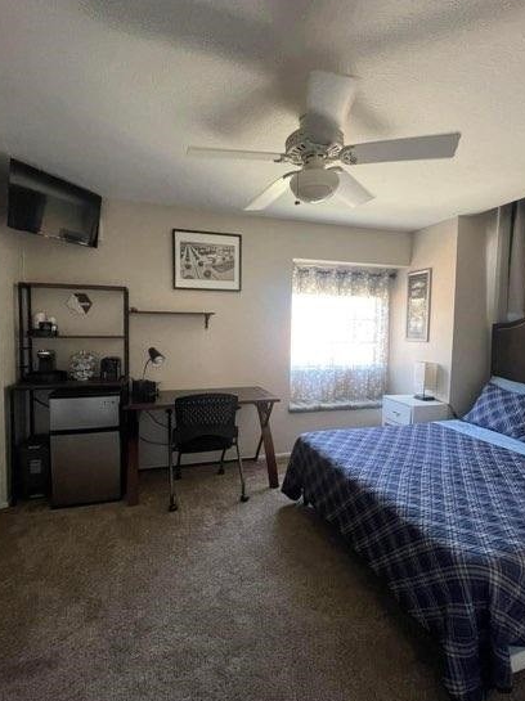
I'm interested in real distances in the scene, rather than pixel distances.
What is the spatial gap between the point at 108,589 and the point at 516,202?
4183mm

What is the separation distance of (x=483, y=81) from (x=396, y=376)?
10.1 feet

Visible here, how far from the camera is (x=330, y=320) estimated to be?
396 cm

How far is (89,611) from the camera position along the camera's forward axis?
1.66 m

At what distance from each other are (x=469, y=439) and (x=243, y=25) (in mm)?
2728

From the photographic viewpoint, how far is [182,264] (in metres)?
3.26

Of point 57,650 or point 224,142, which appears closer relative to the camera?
point 57,650

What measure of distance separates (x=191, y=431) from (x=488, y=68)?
2.53 metres

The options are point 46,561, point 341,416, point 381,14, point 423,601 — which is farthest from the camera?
point 341,416

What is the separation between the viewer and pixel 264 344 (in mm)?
3595

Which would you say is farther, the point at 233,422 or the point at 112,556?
the point at 233,422

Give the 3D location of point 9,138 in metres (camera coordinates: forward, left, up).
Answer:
(2.05, 1.47, 1.23)

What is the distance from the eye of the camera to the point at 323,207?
3.17 m

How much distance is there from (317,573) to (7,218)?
3.03 metres

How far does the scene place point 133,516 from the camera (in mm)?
2497

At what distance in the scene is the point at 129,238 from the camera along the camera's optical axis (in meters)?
3.11

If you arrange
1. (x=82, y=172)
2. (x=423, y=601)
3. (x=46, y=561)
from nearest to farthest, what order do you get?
1. (x=423, y=601)
2. (x=46, y=561)
3. (x=82, y=172)

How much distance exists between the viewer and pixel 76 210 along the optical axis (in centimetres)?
268

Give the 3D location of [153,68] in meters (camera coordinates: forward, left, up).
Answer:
(1.45, 0.44, 1.15)

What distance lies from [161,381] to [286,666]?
2.36 metres

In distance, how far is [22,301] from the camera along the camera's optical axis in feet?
9.34

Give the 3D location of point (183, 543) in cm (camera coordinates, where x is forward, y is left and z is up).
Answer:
(221, 49, -119)

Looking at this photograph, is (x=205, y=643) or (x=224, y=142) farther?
(x=224, y=142)
